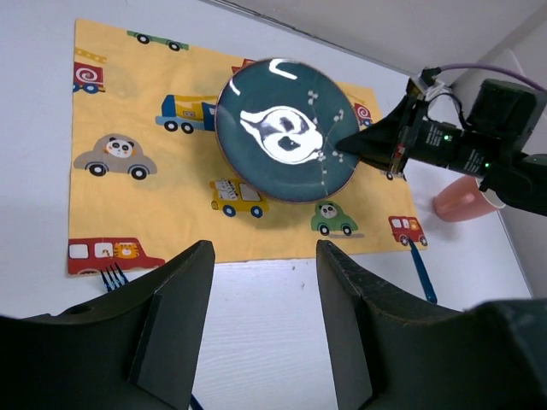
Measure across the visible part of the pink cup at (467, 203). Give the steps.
True span ~ 7.7 cm
Edge pixels: (459, 179), (473, 218)
Span in pixels = sqrt((473 - 459)**2 + (218 - 179)**2) = 41 px
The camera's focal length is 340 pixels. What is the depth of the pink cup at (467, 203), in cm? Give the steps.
Depth = focal length * true span / span in pixels = 340 * 7.7 / 41 = 63.9 cm
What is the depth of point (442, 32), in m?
0.777
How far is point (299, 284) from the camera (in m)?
0.454
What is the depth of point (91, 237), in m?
0.359
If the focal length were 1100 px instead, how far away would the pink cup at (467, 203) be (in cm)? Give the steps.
Depth = focal length * true span / span in pixels = 1100 * 7.7 / 41 = 206.6 cm
